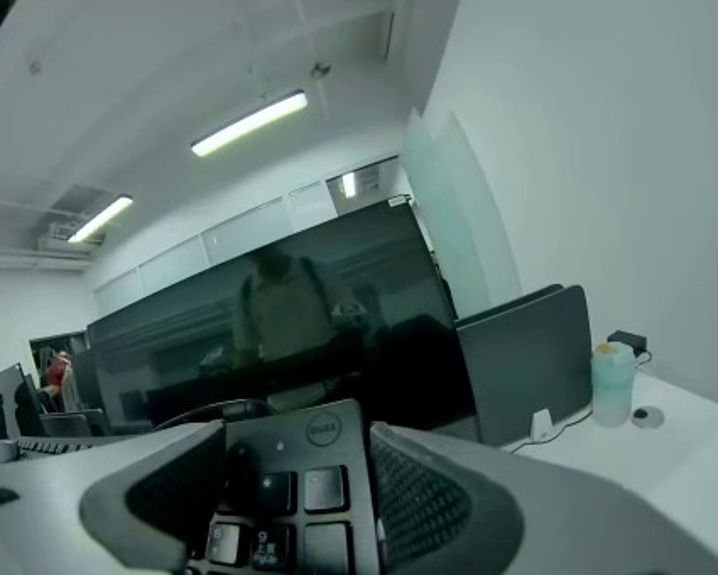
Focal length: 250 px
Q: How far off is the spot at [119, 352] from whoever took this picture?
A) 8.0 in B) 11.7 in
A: B) 11.7 in
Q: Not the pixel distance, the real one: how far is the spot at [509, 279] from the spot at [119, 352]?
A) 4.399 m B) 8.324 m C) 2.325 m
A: C) 2.325 m
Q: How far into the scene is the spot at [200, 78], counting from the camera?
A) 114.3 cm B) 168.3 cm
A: B) 168.3 cm
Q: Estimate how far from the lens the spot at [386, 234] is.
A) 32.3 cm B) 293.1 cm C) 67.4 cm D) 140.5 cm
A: A) 32.3 cm
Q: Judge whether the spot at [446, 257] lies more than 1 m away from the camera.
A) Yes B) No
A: A) Yes
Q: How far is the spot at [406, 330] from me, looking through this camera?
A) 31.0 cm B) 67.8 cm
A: A) 31.0 cm
